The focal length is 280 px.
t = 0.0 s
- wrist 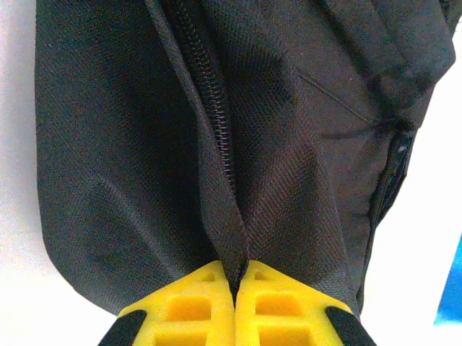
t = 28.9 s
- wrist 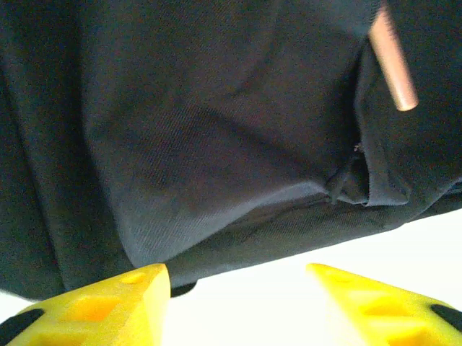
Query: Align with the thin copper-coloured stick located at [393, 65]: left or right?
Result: right
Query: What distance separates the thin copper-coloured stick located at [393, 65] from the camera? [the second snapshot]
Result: 0.163 meters
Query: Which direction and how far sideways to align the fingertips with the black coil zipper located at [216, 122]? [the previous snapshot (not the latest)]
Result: 0.007 meters to the left
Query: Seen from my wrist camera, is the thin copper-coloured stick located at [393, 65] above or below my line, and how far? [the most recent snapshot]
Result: 0.058 meters up
